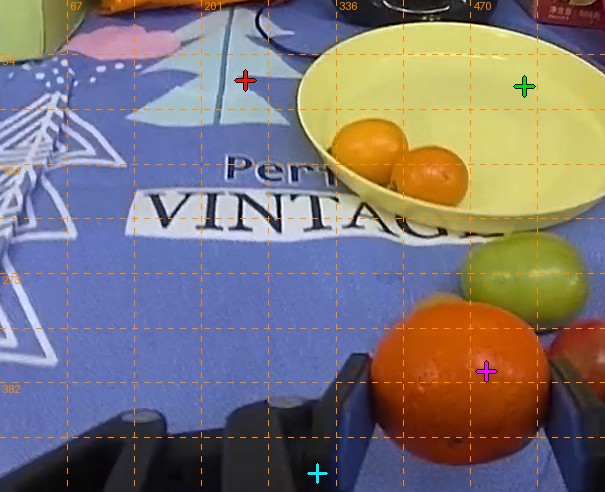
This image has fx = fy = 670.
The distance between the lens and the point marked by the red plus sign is 41.0 centimetres.
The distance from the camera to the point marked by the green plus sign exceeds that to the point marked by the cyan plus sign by 30.1 centimetres.
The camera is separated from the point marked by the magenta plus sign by 12.5 centimetres.
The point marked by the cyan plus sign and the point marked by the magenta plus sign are 4.2 centimetres apart.
